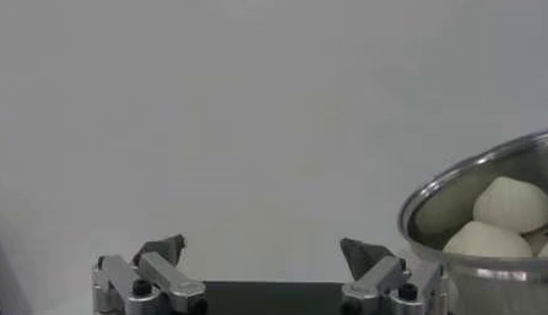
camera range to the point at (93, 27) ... 0.663 metres
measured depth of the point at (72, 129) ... 0.689 metres
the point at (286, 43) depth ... 0.653 metres
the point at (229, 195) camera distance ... 0.696 metres
